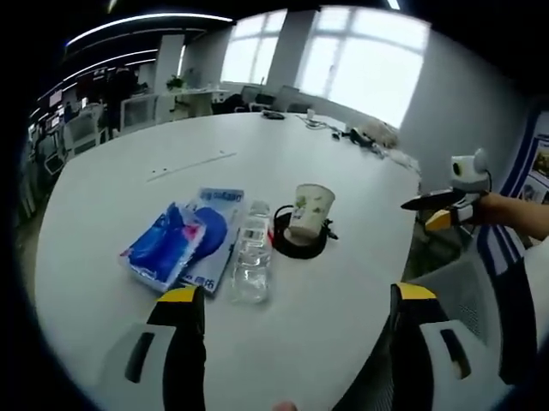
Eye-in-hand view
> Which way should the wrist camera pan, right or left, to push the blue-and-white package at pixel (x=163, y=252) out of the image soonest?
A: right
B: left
A
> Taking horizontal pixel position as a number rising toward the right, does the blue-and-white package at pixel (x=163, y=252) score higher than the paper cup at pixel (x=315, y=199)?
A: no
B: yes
A
